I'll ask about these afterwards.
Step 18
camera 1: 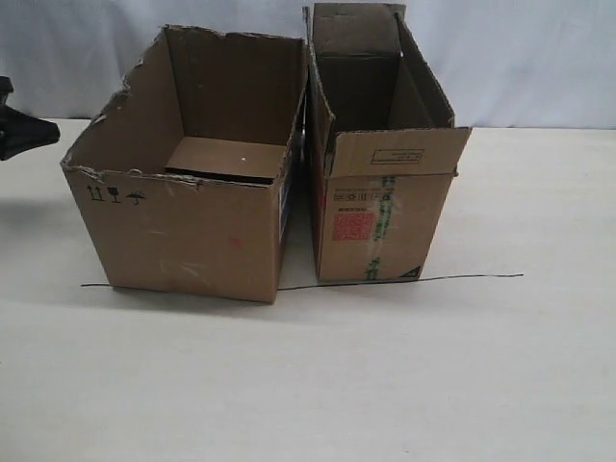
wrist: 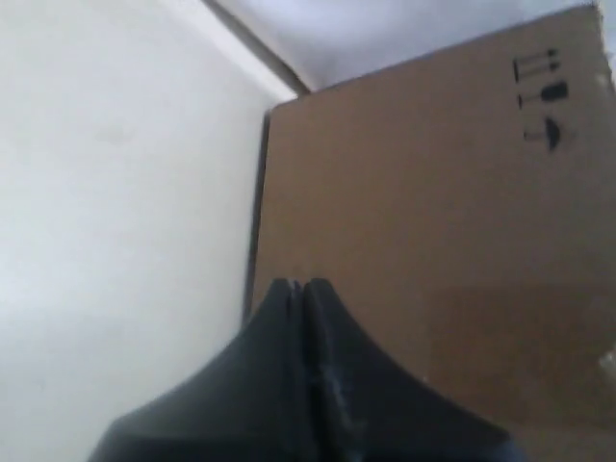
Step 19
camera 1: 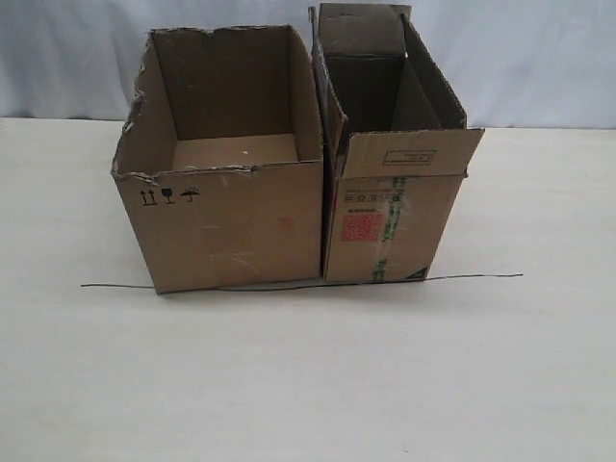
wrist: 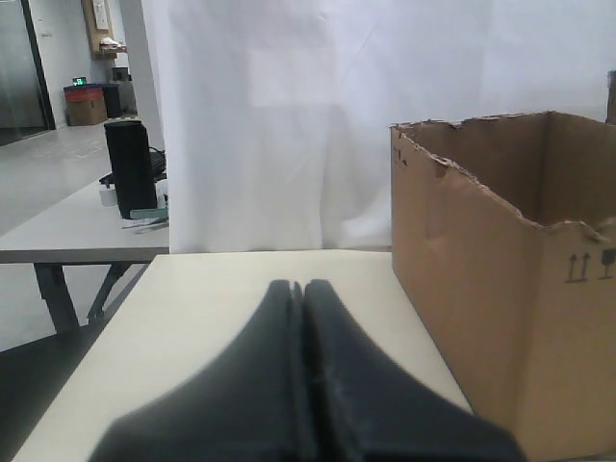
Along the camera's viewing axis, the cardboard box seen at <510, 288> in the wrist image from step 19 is 31 cm out.
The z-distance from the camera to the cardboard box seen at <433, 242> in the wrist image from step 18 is 23 cm.
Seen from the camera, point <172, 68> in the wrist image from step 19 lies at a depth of 66 cm.
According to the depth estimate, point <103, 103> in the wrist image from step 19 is 560 cm from the camera.
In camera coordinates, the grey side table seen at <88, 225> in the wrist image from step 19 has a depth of 96 cm.
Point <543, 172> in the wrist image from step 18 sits 21 cm from the camera.
